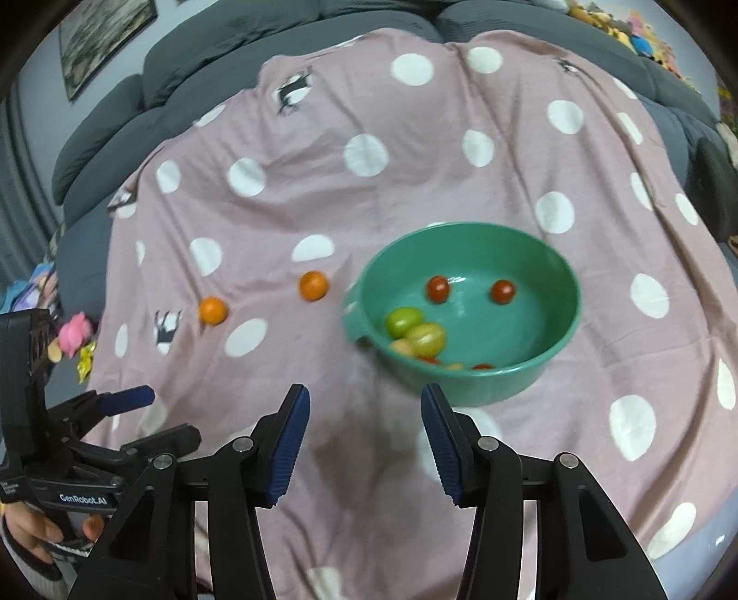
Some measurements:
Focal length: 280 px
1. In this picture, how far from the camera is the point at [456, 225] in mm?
About 296 mm.
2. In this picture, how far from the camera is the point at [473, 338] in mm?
About 278 mm.
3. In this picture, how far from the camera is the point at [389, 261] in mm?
About 293 mm.
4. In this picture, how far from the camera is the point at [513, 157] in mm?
About 366 mm.
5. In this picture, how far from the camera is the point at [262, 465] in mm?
About 68 mm.
